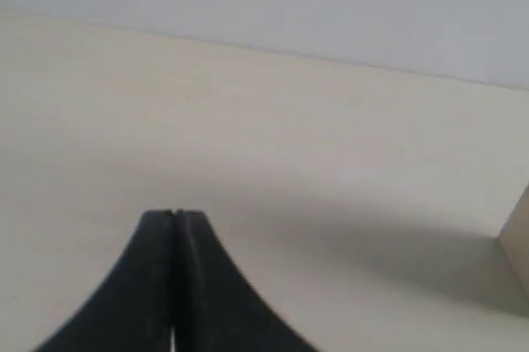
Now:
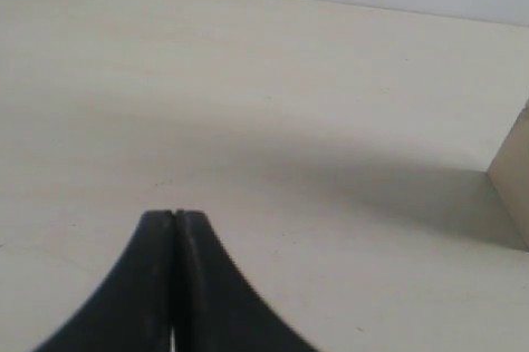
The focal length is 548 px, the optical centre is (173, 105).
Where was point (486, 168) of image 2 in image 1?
[497, 234]
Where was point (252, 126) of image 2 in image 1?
[262, 184]
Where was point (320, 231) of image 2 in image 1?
[329, 294]
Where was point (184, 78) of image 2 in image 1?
[196, 134]
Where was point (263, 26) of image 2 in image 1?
[275, 83]
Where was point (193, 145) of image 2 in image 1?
[203, 201]
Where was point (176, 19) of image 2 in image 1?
[190, 75]
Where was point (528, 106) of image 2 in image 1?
out of view
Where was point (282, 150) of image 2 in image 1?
[292, 210]
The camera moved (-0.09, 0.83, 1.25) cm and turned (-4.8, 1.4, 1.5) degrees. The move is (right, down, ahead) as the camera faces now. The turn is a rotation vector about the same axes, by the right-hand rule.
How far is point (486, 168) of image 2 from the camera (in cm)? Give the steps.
Match in image 1: (497, 234)
Lens distortion: small
With the camera's turn undone = (497, 234) rotated by (4.8, -1.4, -1.5) degrees = (477, 177)
Shift in x = 477 - 486 = -9 px, too small to triangulate
Estimated depth: about 43.1 cm
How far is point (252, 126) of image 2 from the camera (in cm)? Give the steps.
Match in image 1: (262, 184)
Lens distortion: small
With the camera's turn undone = (262, 184) rotated by (4.8, -1.4, -1.5) degrees = (249, 135)
Shift in y = 135 - 126 = 9 px, too small to triangulate
Estimated depth: about 44.1 cm
